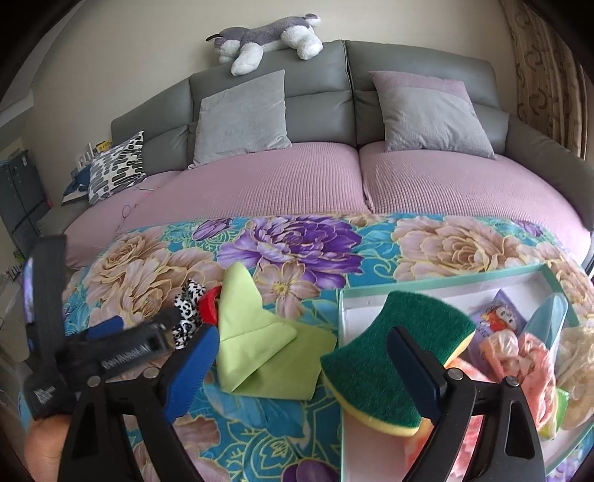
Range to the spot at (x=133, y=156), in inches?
Roughly 34.5 inches from the viewpoint.
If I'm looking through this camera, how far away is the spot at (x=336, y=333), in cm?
Roughly 20.8 centimetres from the viewpoint.
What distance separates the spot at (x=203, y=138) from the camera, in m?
Close to 0.735 metres.
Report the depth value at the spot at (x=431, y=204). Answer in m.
0.373 metres, roughly.
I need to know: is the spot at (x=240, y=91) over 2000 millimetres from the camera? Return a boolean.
false
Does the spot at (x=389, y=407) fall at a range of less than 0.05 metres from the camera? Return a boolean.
false
